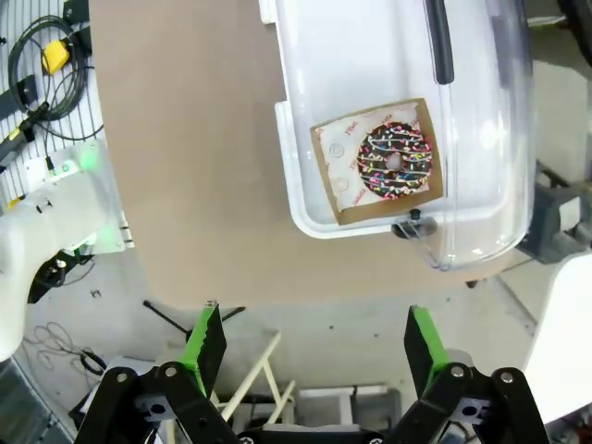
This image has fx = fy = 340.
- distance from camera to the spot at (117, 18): 354 millimeters
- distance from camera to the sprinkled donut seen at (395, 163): 383 millimeters
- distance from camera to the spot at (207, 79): 389 millimeters
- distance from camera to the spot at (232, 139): 418 millimeters
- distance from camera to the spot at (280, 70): 383 millimeters
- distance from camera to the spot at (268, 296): 504 millimeters
